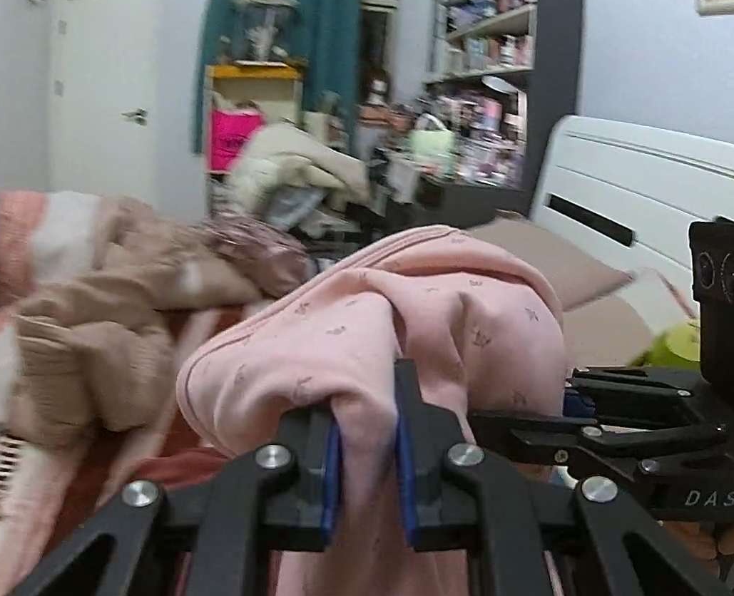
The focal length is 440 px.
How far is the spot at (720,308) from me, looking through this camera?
About 15.4 cm.
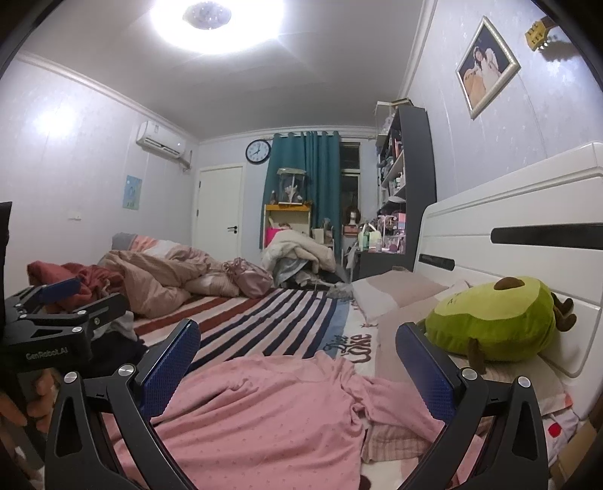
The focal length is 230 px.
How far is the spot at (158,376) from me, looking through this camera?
About 7.5 cm.
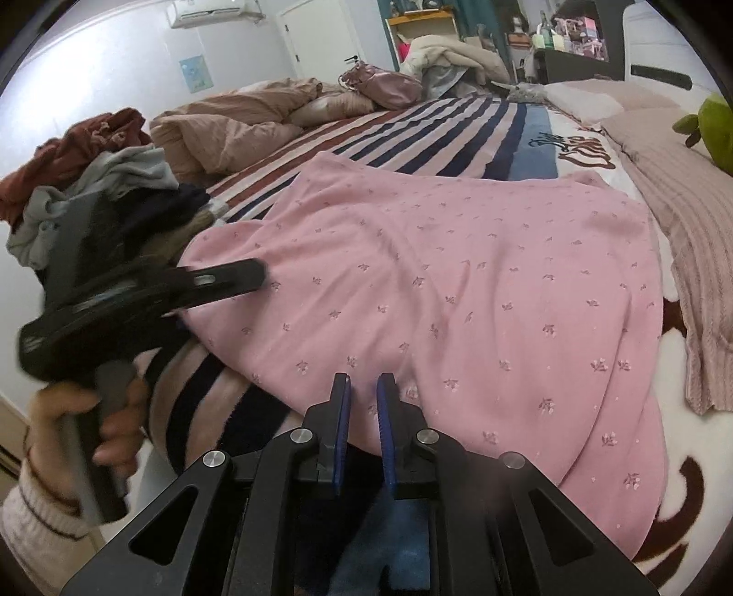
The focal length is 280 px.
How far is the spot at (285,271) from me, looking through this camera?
About 18.4 cm.
